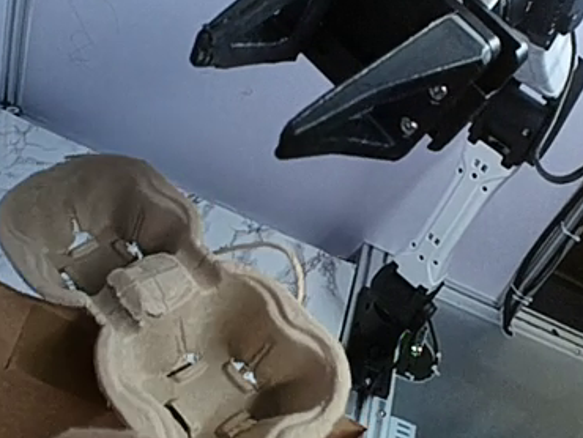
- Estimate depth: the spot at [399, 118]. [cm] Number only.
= 19.9
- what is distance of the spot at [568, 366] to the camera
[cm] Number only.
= 85.3
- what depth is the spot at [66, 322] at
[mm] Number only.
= 236
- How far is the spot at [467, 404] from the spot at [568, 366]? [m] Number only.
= 0.283
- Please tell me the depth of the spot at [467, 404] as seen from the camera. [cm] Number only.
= 71.2
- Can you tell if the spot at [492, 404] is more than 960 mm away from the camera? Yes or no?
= no
